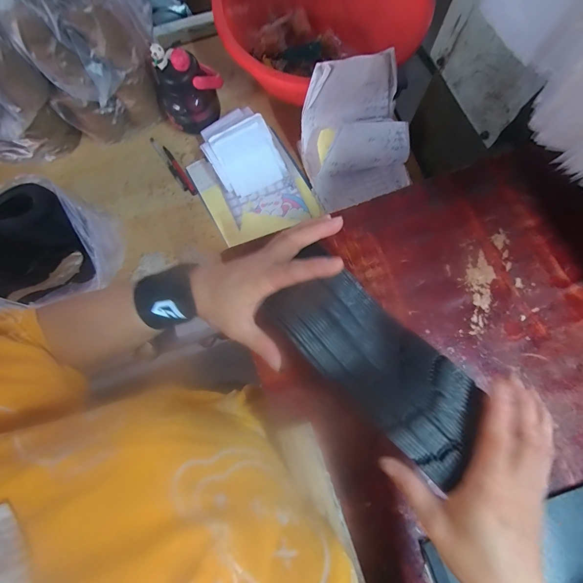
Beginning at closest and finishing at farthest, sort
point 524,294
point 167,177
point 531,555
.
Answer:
point 531,555
point 524,294
point 167,177

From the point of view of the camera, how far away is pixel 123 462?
18.9 centimetres

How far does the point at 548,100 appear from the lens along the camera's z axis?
0.255 m

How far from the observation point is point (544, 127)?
10.22 inches

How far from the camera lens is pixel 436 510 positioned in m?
0.219

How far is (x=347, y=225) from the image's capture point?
383 mm

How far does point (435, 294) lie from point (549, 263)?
0.473 ft

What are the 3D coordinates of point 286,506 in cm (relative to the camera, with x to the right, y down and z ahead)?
(-0.4, 16.5, 23.5)

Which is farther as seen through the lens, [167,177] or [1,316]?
[167,177]

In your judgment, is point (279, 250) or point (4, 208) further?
point (4, 208)

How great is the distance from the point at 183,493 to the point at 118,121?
2.286 feet

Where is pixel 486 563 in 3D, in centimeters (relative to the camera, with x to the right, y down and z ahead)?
(12.4, 17.3, 19.6)

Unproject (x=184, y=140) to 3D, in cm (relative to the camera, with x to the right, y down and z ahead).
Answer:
(-23.3, -33.0, 66.9)

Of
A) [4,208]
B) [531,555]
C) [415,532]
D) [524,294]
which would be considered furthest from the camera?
[4,208]

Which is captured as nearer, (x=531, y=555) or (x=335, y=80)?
(x=531, y=555)

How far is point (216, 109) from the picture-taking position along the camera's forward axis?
0.641 metres

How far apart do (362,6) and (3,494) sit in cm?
99.7

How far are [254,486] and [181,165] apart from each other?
627 mm

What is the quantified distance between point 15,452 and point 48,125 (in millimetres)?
678

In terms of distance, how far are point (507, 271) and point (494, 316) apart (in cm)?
6.0

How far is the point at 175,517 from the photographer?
7.02 inches

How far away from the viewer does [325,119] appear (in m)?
0.586

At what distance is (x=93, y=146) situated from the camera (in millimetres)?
660
